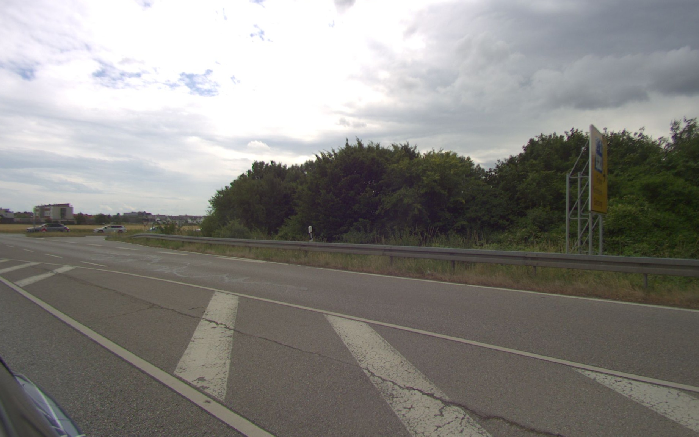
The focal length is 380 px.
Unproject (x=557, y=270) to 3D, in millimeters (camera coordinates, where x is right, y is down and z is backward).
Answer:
(4700, 1132, -8606)

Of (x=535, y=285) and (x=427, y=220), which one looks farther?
(x=427, y=220)

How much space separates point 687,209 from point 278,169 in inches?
1523

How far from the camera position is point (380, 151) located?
975 inches

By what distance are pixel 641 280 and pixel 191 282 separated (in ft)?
32.3

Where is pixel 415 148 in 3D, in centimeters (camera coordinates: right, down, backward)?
(466, -484, -2665)

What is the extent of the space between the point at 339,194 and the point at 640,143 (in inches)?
609

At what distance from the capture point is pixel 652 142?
18.2 metres

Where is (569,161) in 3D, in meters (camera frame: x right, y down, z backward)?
(10.76, -2.69, -18.53)

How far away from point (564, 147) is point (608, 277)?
14.4 meters

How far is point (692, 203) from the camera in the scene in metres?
14.7

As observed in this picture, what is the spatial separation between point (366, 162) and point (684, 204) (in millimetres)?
14494

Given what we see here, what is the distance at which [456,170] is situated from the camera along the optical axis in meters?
20.1

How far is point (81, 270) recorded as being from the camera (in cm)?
1216

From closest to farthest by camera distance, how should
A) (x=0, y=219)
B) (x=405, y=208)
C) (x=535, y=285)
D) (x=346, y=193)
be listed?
(x=535, y=285) < (x=405, y=208) < (x=346, y=193) < (x=0, y=219)

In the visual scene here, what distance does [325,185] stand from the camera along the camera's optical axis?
23141 mm

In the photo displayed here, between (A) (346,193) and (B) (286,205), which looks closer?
(A) (346,193)

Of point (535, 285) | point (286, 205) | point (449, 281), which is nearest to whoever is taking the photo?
point (535, 285)

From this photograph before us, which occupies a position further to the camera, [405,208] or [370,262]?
[405,208]

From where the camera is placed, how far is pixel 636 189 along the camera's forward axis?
613 inches

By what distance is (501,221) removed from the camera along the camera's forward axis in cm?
1824

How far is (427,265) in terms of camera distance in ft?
34.4

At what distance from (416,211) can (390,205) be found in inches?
54.3
